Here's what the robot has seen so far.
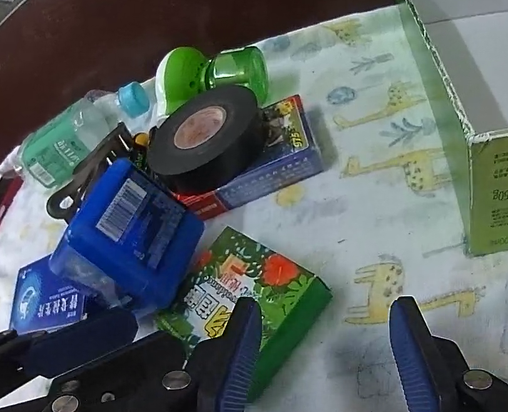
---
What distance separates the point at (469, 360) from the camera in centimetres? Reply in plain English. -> The camera sees the point at (469, 360) at a depth of 11.6 cm.
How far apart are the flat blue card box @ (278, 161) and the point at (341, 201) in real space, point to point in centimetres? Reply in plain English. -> Straight-line distance, the flat blue card box @ (278, 161) to the point at (341, 201): 4.1 cm.
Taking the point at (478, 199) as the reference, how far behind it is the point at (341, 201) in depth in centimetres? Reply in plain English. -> Along the optical axis, the point at (341, 201) lies beyond the point at (478, 199) by 7.9 cm.
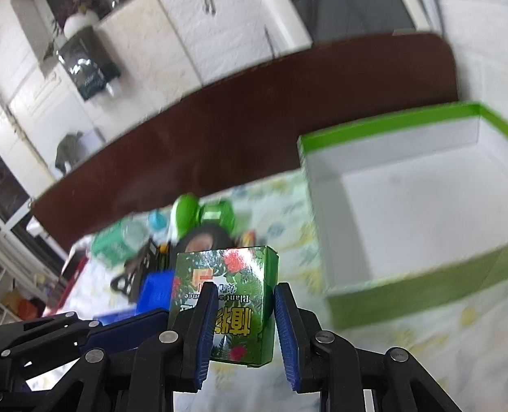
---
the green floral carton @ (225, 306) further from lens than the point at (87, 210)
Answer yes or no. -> no
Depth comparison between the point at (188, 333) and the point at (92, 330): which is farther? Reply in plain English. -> Of the two, the point at (188, 333) and the point at (92, 330), the farther is the point at (92, 330).
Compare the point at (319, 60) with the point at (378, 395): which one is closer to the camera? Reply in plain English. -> When the point at (319, 60) and the point at (378, 395) are compared by distance to the camera, the closer is the point at (378, 395).
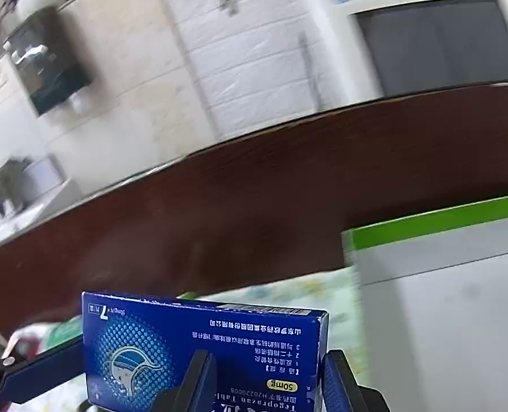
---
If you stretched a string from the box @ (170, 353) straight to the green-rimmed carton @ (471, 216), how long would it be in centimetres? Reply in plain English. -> The segment joining the box @ (170, 353) and the green-rimmed carton @ (471, 216) has a length of 27.5 cm.
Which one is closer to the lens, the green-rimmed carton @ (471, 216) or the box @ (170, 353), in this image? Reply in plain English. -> Looking at the green-rimmed carton @ (471, 216) and the box @ (170, 353), what sits nearer the lens is the box.
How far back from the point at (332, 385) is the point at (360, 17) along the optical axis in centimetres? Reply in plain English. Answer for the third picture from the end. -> The camera's distance to the point at (360, 17) is greater than its distance to the point at (332, 385) by 13.3 cm.
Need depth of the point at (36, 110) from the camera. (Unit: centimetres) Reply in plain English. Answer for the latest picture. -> By my estimate, the point at (36, 110) is 73.8 cm from the camera.
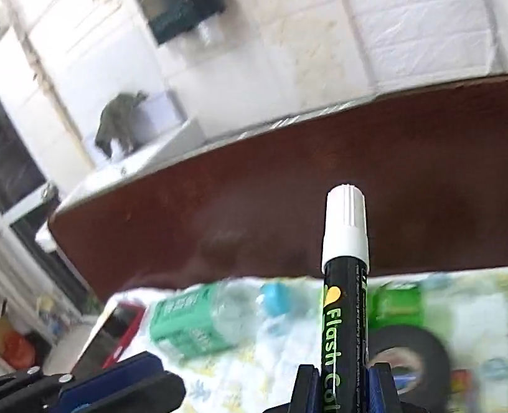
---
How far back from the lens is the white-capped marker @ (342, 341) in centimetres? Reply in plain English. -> In camera coordinates, the white-capped marker @ (342, 341) has a depth of 11.4 cm.
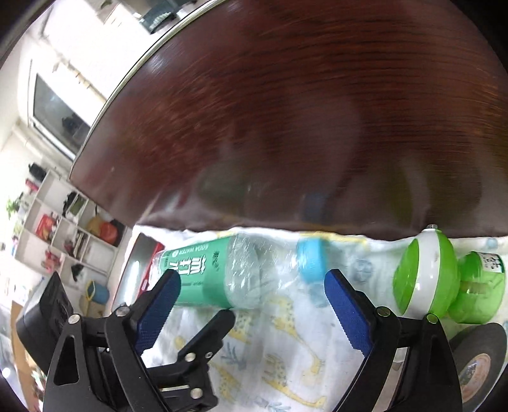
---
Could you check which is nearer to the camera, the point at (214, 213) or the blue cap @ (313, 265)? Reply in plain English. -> Comparing the point at (214, 213) with the blue cap @ (313, 265), the nearer to the camera is the blue cap @ (313, 265).
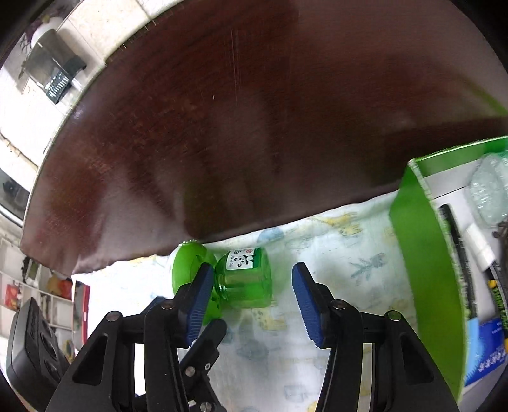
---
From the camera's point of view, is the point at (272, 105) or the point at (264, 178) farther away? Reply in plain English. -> When the point at (264, 178) and the point at (272, 105) are compared by camera distance, the farther is the point at (264, 178).
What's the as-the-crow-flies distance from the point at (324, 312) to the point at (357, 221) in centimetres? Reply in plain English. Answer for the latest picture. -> The real-world distance between the point at (324, 312) and the point at (357, 221) is approximately 9.9 cm.
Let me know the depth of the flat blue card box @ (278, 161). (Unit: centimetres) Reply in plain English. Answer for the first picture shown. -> Seen from the camera, the flat blue card box @ (278, 161) lies at a depth of 20.5 cm.
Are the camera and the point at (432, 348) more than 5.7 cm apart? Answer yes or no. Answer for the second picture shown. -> yes
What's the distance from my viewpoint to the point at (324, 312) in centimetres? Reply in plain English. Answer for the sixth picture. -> Measured from the camera, the point at (324, 312) is 7.0 cm away.
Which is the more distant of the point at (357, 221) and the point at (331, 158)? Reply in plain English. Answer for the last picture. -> Comparing the point at (331, 158) and the point at (357, 221), the more distant object is the point at (357, 221).
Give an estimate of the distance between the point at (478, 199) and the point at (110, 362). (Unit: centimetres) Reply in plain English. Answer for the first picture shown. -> Going straight from the point at (478, 199) to the point at (110, 362) covers 13.8 cm.
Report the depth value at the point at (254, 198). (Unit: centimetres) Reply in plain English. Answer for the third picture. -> The estimated depth of the point at (254, 198) from the camera is 30.8 cm.
